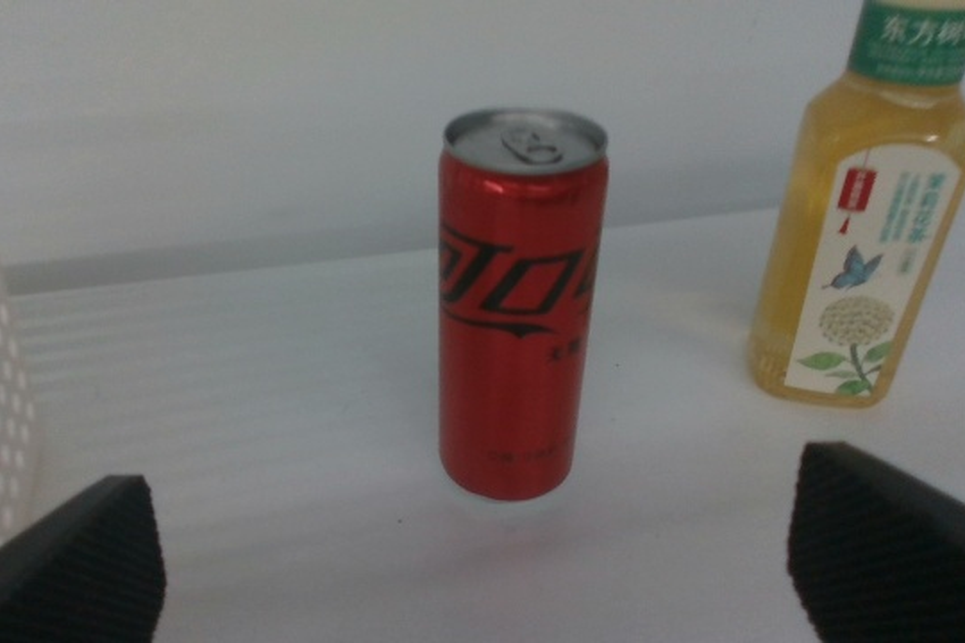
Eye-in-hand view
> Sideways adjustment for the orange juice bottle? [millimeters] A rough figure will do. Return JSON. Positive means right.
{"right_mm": 163}
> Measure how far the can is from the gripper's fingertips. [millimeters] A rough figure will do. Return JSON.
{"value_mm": 157}
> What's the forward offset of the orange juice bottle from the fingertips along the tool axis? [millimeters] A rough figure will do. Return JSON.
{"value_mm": 210}
